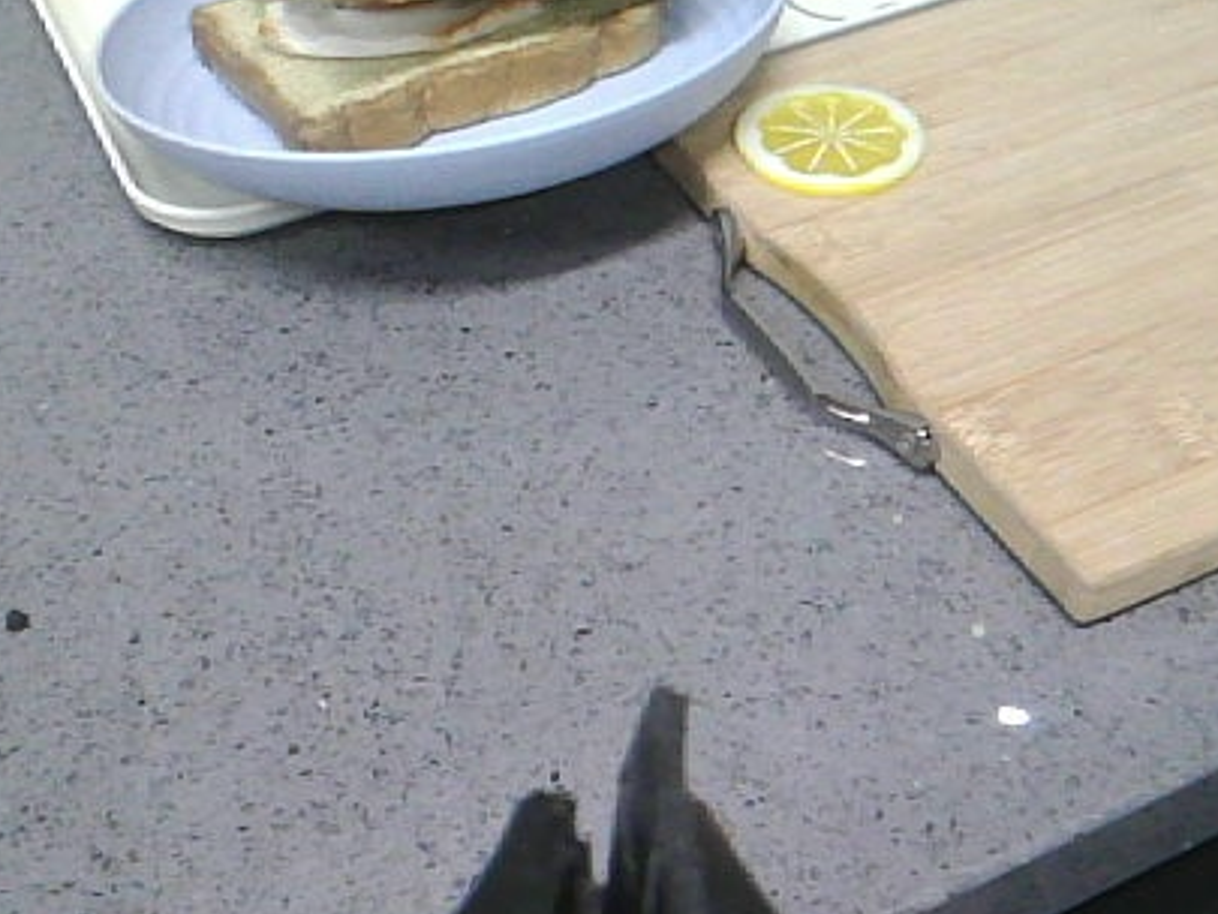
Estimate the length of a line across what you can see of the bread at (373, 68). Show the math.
Actual size ≈ 13.8 cm
Edge pixels: (220, 76), (646, 56)
Size in pixels = √((646 - 220)² + (76 - 56)²) = 426 px
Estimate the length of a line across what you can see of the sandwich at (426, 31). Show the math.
Actual size ≈ 15.4 cm
Edge pixels: (193, 31), (660, 31)
Size in pixels = 660 - 193 = 467 px
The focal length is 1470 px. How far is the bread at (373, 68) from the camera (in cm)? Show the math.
Distance = focal length × actual size / size in pixels = 1470 × 13.8 / 426 = 47.6 cm
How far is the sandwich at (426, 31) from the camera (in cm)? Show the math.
Distance = focal length × actual size / size in pixels = 1470 × 15.4 / 467 = 48.5 cm
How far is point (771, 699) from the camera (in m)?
0.341
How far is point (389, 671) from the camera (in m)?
0.351
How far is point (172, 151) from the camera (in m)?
0.424
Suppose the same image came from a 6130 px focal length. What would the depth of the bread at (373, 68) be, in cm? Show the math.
Distance = focal length × actual size / size in pixels = 6130 × 13.8 / 426 = 198.6 cm
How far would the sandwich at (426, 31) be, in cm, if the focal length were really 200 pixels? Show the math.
Distance = focal length × actual size / size in pixels = 200 × 15.4 / 467 = 6.6 cm
